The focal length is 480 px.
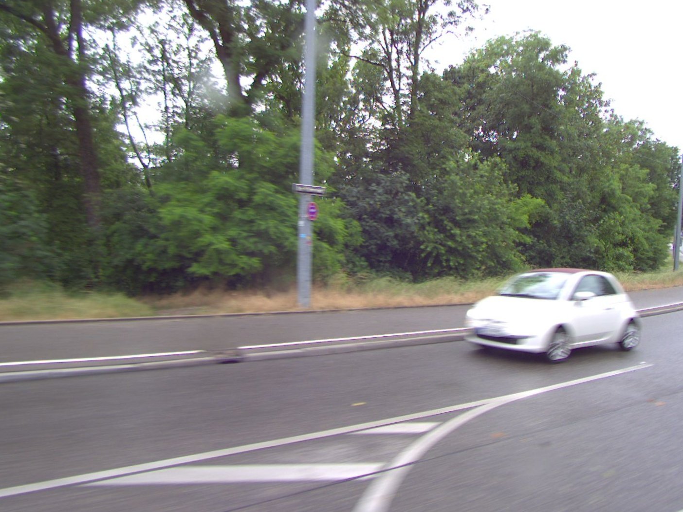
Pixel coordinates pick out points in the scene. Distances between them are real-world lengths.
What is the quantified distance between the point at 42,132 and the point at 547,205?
1034 inches

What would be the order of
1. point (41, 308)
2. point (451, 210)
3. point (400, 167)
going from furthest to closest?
point (400, 167) → point (451, 210) → point (41, 308)

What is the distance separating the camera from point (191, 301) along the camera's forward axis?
47.2 ft

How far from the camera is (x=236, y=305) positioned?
11394 millimetres

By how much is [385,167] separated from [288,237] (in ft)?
32.7

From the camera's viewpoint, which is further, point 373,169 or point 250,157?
point 373,169

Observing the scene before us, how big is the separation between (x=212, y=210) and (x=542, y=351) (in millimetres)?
9076

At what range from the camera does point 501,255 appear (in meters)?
21.1

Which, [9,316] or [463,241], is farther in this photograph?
[463,241]

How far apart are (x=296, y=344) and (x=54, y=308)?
529cm

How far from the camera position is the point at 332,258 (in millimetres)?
16831

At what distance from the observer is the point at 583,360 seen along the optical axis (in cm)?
790

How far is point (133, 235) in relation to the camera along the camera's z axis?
55.6 ft

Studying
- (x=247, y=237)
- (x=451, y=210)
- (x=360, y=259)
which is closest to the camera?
(x=247, y=237)

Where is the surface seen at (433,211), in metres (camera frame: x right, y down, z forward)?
(3.98, -1.84, 20.79)

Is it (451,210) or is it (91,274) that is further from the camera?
(451,210)

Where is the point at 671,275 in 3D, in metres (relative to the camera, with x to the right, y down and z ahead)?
(19.93, 1.13, 28.43)

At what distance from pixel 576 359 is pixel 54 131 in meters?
20.6

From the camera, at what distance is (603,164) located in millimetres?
35799

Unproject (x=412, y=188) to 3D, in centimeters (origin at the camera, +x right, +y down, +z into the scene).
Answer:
(332, -301, 2228)

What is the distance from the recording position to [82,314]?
964cm

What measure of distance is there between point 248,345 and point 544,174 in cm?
2672

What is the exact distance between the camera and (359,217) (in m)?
20.6
